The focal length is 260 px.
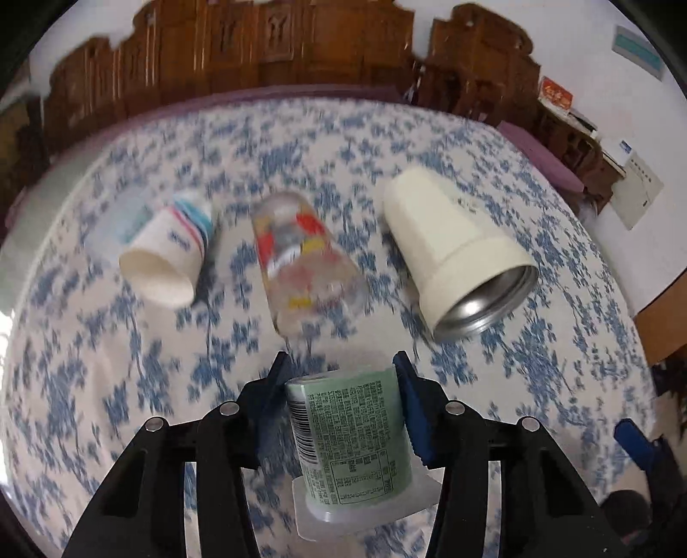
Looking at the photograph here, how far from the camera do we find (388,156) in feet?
1.134

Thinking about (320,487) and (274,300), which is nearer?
(320,487)

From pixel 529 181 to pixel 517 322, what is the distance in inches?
14.26

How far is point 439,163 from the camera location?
357 millimetres

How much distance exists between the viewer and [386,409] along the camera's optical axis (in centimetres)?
9.4

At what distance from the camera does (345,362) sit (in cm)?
18.5

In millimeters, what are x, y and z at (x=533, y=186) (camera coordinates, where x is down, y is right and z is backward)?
(-204, 370, -384)

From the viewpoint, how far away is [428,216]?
0.179m

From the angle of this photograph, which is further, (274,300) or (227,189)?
(227,189)

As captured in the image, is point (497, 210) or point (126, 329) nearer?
point (126, 329)

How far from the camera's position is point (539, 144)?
89.3 cm

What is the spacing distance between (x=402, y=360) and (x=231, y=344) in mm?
131

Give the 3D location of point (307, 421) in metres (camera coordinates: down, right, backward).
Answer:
(0.049, -0.014, -0.091)

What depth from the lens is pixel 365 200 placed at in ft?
0.930

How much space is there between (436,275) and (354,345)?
0.078 m

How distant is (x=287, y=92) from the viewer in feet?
2.697

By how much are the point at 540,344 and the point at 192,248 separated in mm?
324

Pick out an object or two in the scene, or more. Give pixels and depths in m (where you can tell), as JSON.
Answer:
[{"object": "cream steel-lined mug", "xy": [455, 253], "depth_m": 0.151}, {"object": "small green-labelled plastic cup", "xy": [350, 438], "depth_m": 0.086}, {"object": "printed glass", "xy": [301, 258]}, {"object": "striped paper cup", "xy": [165, 258], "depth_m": 0.150}]
